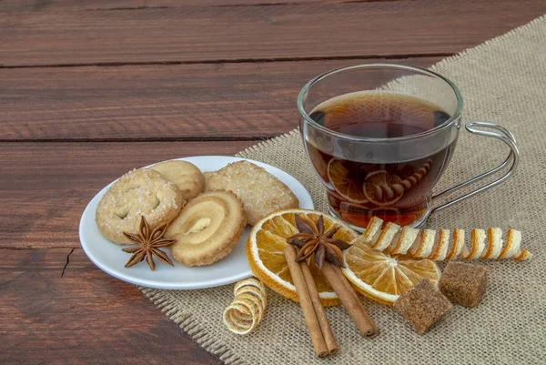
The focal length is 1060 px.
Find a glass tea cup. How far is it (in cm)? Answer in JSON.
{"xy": [389, 140], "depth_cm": 54.2}
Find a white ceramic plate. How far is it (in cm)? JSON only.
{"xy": [179, 272], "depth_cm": 55.6}
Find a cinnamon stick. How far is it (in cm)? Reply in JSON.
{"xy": [306, 302], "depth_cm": 52.9}
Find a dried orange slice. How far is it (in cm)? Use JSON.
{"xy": [275, 257], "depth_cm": 55.6}
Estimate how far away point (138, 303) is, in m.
0.556
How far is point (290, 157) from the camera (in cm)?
67.2
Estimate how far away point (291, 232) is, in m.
0.571
